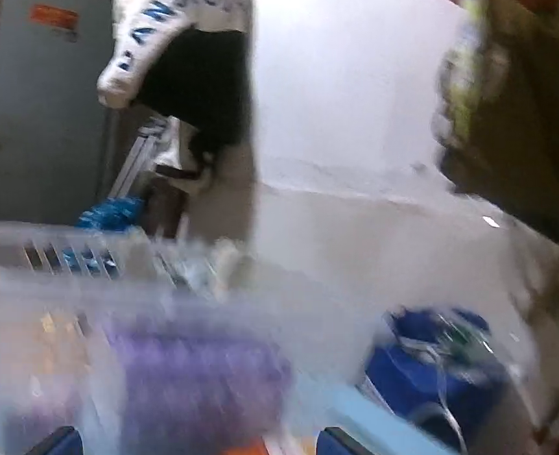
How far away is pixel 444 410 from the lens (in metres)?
0.64

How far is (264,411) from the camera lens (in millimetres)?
295

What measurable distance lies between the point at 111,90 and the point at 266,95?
17.55 inches

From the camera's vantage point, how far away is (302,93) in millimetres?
1276

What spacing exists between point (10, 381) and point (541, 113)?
0.66 m

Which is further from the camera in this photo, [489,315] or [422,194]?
[422,194]

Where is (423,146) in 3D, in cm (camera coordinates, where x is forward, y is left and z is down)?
(96.0, -29.6, -17.4)

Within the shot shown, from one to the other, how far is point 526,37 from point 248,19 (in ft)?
3.59

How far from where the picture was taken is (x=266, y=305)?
0.26 meters

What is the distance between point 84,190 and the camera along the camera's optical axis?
2561 mm

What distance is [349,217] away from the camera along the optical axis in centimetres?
109.8

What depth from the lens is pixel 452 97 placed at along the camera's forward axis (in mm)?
631

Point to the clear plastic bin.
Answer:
(95, 320)

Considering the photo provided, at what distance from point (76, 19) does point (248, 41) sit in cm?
143.7

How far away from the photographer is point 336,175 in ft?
3.77

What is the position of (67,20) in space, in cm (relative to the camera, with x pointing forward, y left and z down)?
(232.4, 109.3, -120.1)

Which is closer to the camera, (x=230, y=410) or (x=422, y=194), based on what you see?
(x=230, y=410)

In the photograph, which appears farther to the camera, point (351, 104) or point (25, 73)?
point (25, 73)
